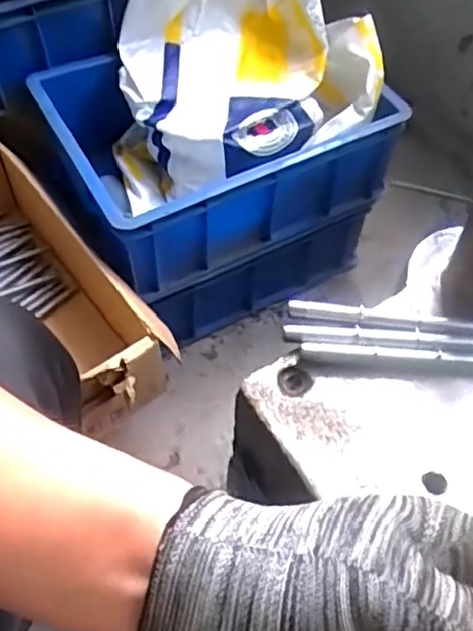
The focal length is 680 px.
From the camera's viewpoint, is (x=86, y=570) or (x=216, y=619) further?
(x=86, y=570)

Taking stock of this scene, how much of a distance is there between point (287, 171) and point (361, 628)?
613 mm

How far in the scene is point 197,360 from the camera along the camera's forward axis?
957mm

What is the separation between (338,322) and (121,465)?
20.2 centimetres

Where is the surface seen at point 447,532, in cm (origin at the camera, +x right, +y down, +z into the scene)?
(7.9, 8.0, 25.7)

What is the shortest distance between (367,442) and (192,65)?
2.042ft

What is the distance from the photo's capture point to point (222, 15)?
88.1 centimetres

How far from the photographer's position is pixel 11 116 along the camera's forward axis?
0.860 meters

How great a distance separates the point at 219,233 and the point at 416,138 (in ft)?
2.418

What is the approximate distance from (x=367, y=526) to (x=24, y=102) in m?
0.745

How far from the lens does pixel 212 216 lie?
766mm

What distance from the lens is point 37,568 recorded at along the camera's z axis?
0.272 metres

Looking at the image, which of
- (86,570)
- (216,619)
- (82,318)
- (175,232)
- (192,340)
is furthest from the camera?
(192,340)

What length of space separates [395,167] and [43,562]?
51.26 inches

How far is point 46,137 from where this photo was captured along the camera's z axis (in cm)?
85.2

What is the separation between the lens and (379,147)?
0.828 meters

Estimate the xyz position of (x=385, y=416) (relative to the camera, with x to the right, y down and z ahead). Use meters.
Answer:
(0.093, 0.063, 0.427)

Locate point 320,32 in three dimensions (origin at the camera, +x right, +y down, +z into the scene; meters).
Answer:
(0.106, -0.354, 0.828)

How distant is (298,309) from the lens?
448 millimetres

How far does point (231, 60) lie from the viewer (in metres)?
0.860

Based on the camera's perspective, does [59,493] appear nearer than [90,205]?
Yes

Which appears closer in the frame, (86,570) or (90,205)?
(86,570)

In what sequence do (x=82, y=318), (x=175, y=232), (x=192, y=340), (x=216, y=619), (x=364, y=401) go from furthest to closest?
(x=192, y=340)
(x=82, y=318)
(x=175, y=232)
(x=364, y=401)
(x=216, y=619)
